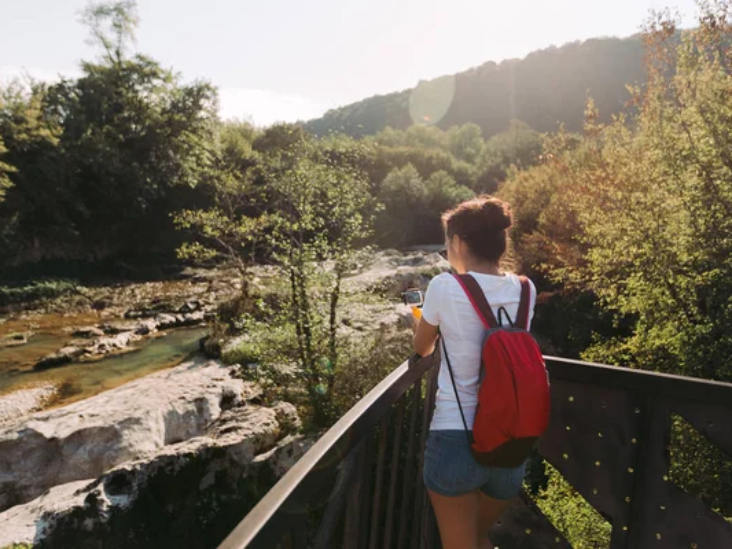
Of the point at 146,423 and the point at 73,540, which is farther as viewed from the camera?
the point at 146,423

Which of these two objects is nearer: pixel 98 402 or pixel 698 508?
pixel 698 508

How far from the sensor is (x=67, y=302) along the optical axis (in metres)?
21.4

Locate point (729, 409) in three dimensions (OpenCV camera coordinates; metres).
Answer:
(1.49, 0.55, 1.90)

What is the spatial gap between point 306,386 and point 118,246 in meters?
28.2

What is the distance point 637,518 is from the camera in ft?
7.16

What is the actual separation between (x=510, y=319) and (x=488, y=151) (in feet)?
194

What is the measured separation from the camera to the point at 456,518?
2.02 metres

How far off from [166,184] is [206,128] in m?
5.11

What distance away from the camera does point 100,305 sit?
21024mm

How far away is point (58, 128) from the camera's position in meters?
28.1

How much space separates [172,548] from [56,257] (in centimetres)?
2757

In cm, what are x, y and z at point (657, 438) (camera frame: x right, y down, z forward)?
(133, 75, 212)

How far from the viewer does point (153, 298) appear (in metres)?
21.8

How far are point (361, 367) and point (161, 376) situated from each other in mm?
5721

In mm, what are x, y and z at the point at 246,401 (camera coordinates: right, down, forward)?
(-2486, 2641, 9606)

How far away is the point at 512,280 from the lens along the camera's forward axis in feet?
6.73

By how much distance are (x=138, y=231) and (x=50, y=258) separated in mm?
6315

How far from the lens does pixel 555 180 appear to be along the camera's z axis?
21.4 metres

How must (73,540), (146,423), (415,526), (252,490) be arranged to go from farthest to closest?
(146,423), (252,490), (73,540), (415,526)

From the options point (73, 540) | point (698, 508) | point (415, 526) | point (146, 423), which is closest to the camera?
point (698, 508)

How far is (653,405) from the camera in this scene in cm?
211

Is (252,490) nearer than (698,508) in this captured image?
No
